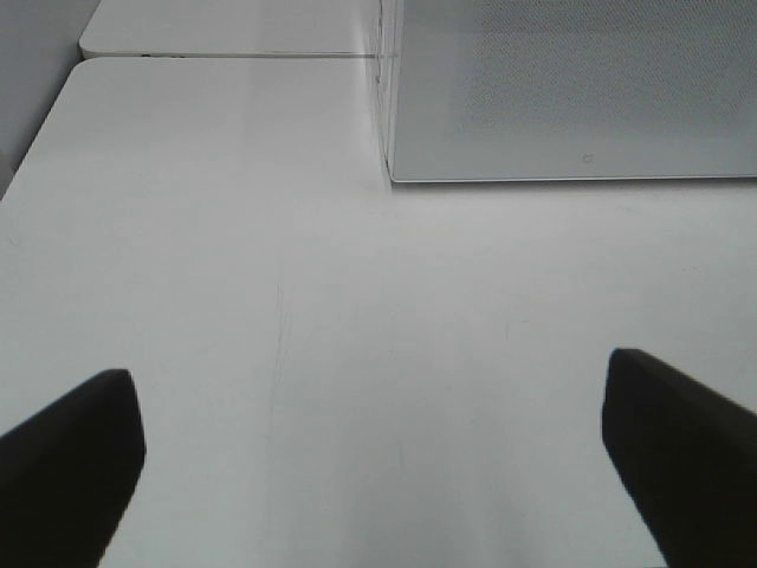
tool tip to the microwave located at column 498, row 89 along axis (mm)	373
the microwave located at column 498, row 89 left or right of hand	right
